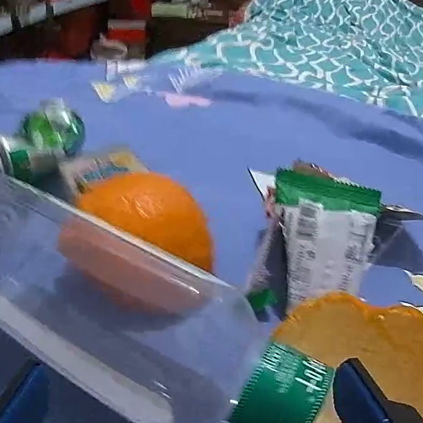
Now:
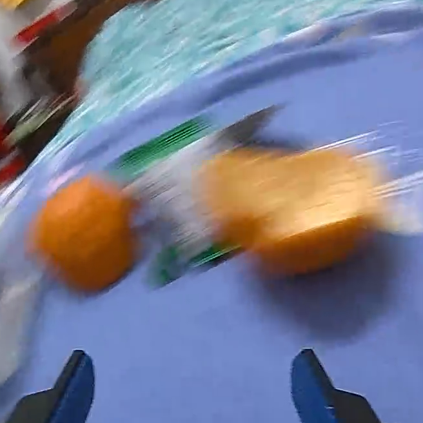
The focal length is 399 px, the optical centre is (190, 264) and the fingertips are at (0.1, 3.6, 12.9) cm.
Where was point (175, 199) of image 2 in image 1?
[301, 252]
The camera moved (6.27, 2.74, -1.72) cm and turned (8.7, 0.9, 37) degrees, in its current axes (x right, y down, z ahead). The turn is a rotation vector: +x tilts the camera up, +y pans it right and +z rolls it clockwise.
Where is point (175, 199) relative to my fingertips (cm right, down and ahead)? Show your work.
In image 1: (301, 252)
Lens distortion: small
With the camera's turn undone = (301, 252) rotated by (-8.7, -0.9, -37) degrees = (284, 247)
Shift in x = 284 - 175 = 109 px
Pixels from centre = 284 - 190 = 94 px
Depth = (focal length * move right - pixels from centre * move ahead) / shift = (399 * 6.27 - 94 * (-1.72)) / 109 = (2501.73 - (-161.68)) / 109 = 2663.41 / 109 = 24.4 cm
Right of the camera = (x - centre x) * depth / focal length = (175 - 190) * 24.4 / 399 = -0.9 cm
Down from the camera = (y - centre y) * depth / focal length = (199 - 264) * 24.4 / 399 = -4.0 cm
From the fingertips = (right, down, depth) - fingertips = (-0.9, -4.0, 24.4) - (0.1, 3.6, 12.9) = (-1.0, -7.6, 11.5) cm
If I closed now, would that point be between the fingertips? no
